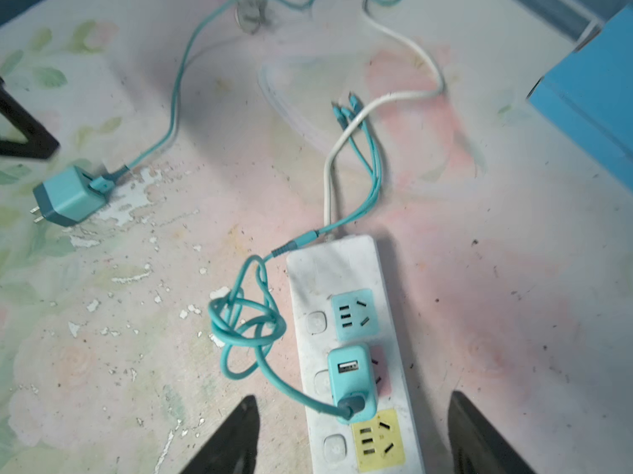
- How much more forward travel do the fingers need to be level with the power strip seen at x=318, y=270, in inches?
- 6 inches ahead.
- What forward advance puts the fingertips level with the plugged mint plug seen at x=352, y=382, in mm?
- Roughly 58 millimeters.
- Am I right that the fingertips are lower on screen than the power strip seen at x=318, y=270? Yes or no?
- Yes.
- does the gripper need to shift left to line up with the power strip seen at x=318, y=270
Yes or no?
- Yes.
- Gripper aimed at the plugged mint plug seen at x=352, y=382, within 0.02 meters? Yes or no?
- No.
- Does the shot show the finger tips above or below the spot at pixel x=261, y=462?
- In the shot, the finger tips are above the spot at pixel x=261, y=462.
